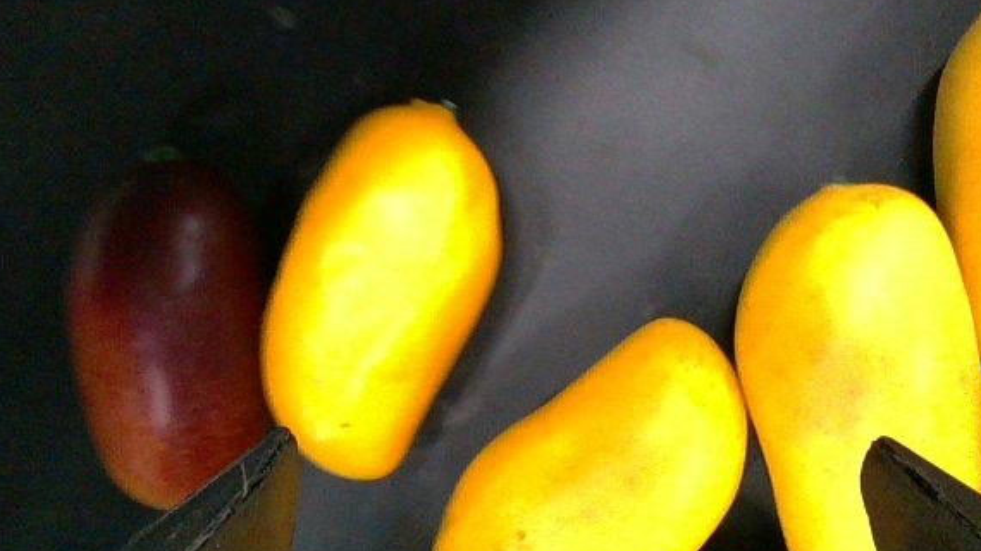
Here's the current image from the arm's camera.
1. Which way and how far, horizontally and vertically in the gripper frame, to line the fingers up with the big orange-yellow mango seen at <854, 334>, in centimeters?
It's 7.6 centimetres right and 2.4 centimetres down.
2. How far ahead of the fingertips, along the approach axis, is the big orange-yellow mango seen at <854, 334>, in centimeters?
Still 7.2 centimetres.
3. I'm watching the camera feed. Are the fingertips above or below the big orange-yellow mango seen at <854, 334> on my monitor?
In the image, the fingertips are below the big orange-yellow mango seen at <854, 334>.
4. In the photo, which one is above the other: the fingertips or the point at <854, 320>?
The point at <854, 320> appears above the fingertips in the photo.
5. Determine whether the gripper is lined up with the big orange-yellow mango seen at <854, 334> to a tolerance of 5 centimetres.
No
